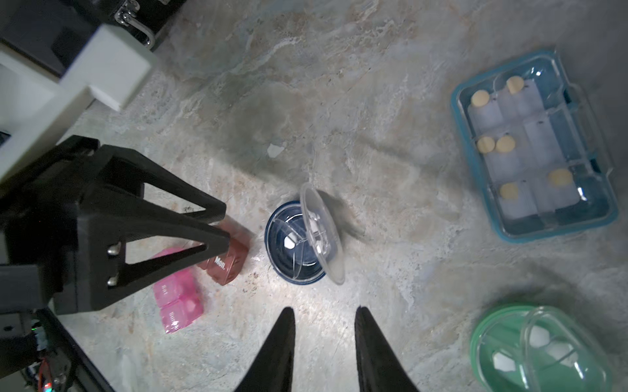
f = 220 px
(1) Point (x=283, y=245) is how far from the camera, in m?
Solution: 0.220 meters, roughly.
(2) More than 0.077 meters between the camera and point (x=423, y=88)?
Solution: Yes.
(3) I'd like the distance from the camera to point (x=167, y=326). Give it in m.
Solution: It's roughly 0.254 meters from the lens.
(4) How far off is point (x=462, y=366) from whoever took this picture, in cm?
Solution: Looks like 17.8 centimeters.
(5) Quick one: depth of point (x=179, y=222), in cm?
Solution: 13.8 centimeters, roughly.
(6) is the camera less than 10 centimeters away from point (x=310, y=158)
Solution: No.
